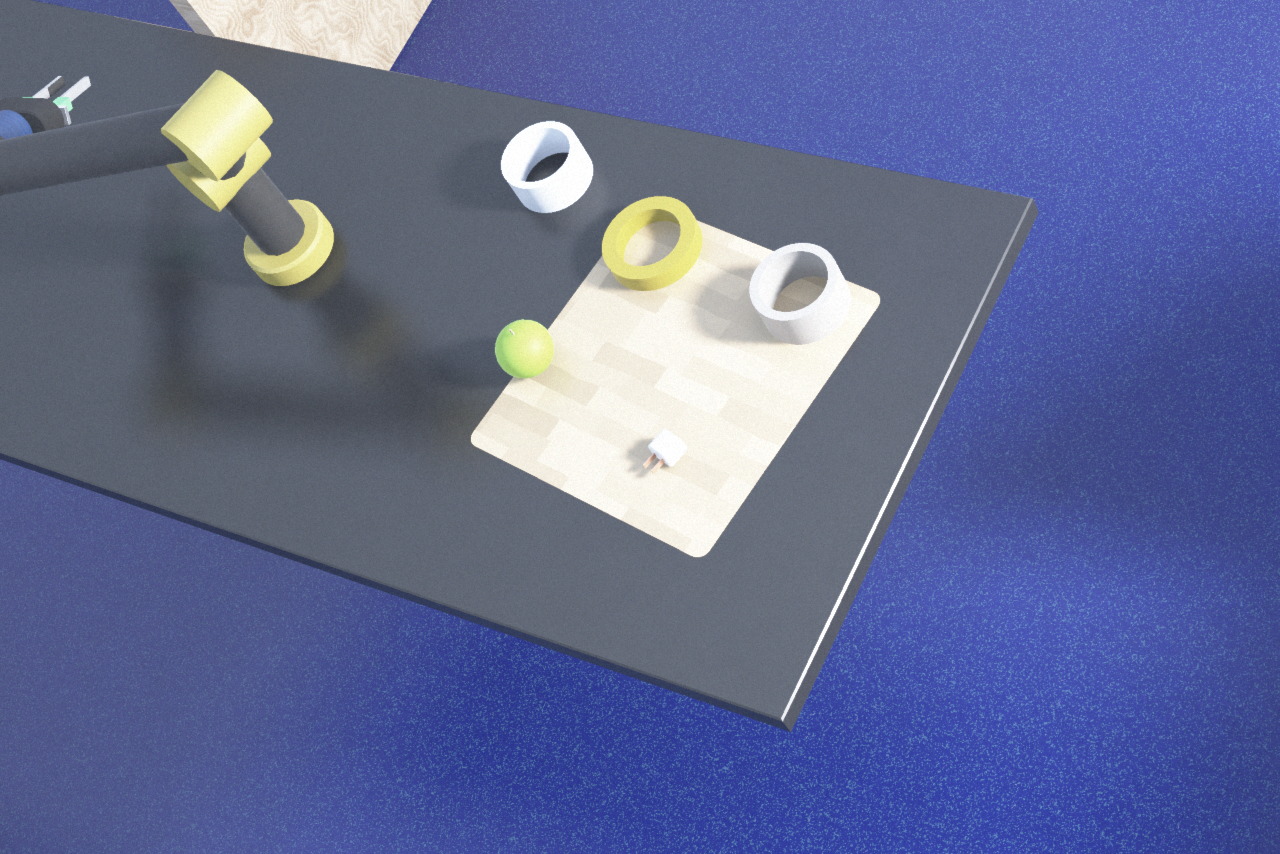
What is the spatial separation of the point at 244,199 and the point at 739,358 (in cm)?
61.4

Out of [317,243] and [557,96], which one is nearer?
[317,243]

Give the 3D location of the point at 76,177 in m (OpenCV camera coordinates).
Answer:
(-0.620, -0.275, 2.624)

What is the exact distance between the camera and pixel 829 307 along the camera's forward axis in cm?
246.5

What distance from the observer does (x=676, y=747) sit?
10.569 ft

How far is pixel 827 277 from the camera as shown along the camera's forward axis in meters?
2.526

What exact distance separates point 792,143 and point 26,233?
1.228 meters

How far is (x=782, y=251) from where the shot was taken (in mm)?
2508

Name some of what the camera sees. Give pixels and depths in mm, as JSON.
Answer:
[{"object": "plug", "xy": [665, 450], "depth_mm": 2466}]

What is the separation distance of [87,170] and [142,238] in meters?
0.343

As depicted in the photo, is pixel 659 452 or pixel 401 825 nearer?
pixel 659 452

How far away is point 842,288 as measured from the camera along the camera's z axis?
2479 mm

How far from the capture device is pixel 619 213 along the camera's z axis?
2650 millimetres

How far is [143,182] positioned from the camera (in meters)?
2.995

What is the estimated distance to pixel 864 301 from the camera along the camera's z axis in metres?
2.497

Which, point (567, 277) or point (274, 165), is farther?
point (274, 165)

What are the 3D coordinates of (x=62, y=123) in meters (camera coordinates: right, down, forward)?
(-0.692, -0.364, 2.857)

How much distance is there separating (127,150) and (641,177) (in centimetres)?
56.9
